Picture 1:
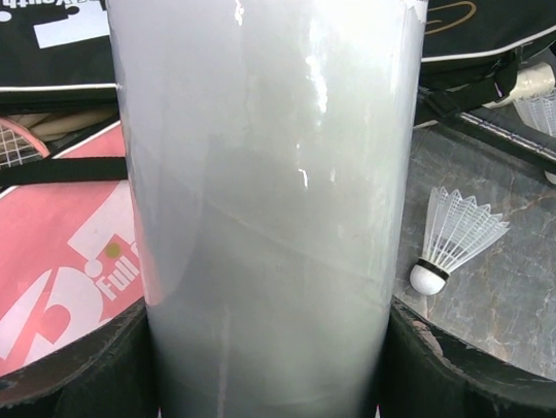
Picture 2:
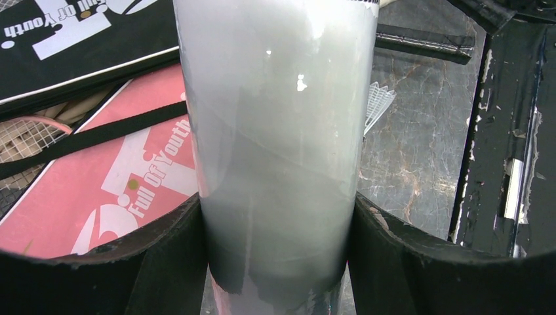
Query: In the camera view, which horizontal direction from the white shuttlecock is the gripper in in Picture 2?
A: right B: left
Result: B
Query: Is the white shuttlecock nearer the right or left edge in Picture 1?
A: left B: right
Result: B
